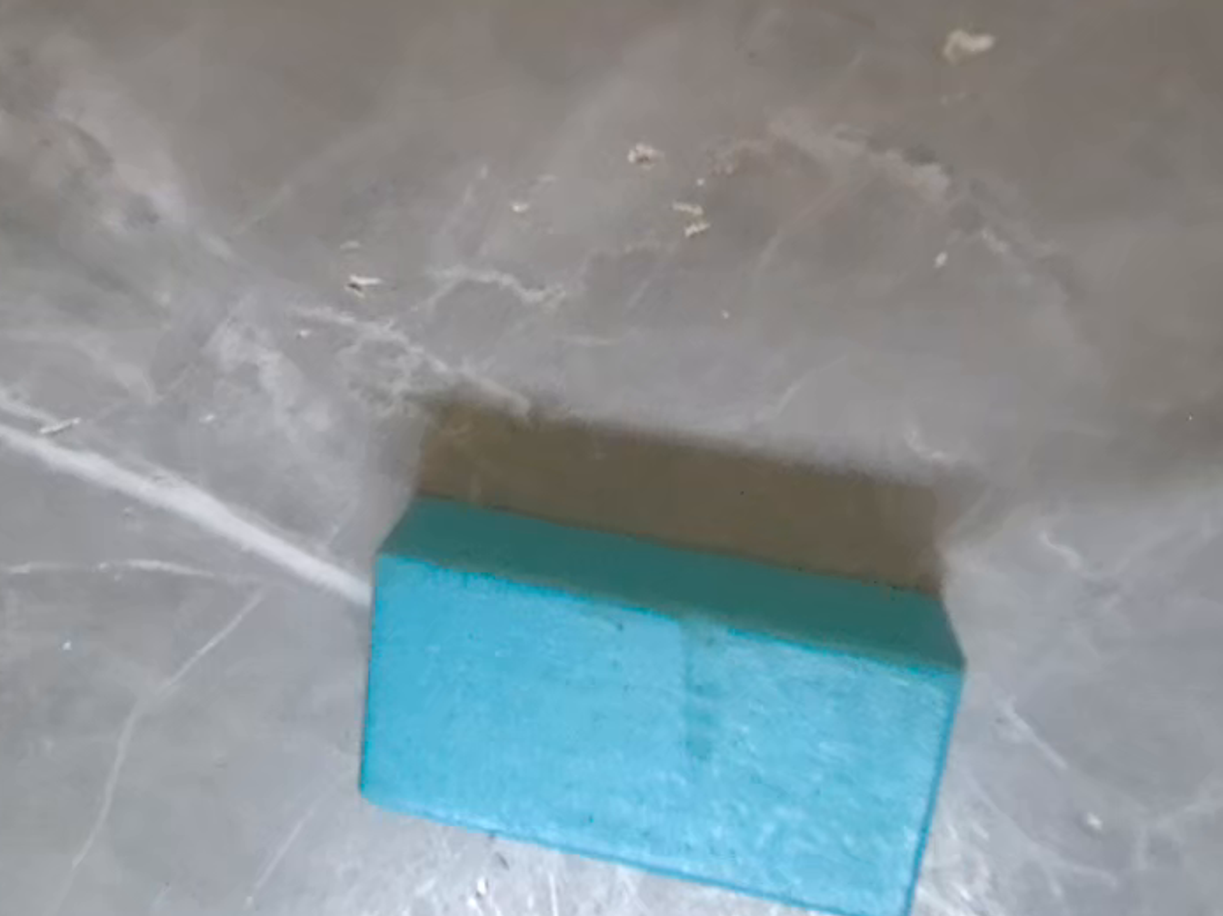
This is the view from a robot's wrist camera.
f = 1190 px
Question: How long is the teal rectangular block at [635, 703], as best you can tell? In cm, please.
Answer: close to 5.9 cm

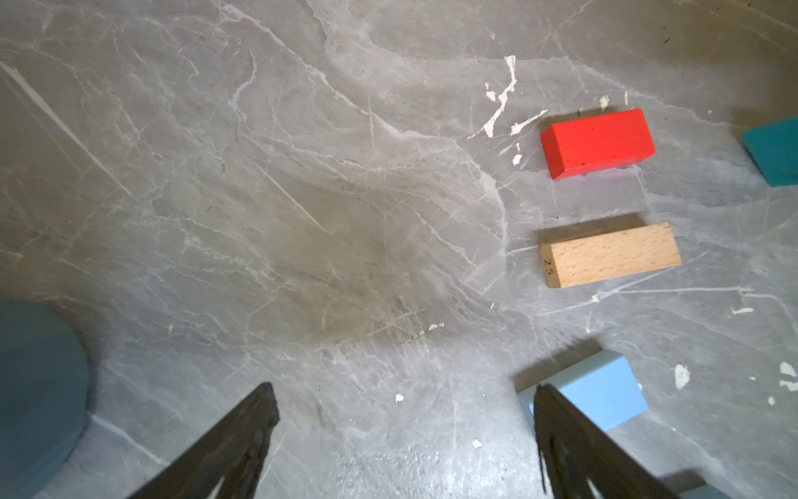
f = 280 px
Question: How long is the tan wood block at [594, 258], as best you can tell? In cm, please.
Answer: close to 7.6 cm

